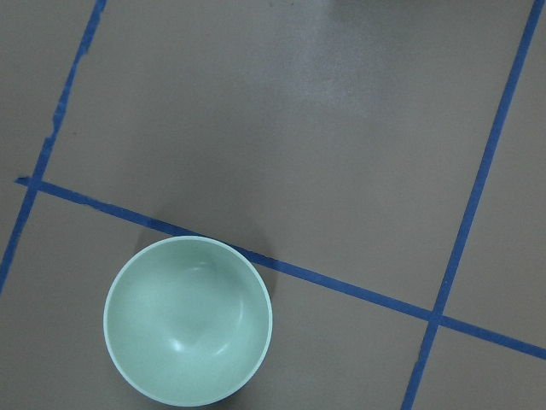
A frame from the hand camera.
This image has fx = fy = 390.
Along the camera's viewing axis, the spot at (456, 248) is 0.38 metres out.
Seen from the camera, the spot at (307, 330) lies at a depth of 0.37 metres.
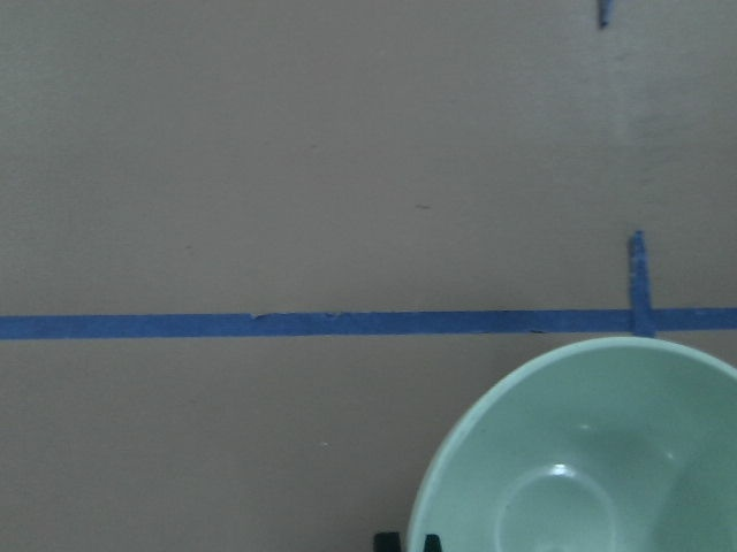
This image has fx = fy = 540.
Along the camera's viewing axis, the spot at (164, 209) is 0.22 metres out.
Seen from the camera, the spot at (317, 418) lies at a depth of 0.21 metres.
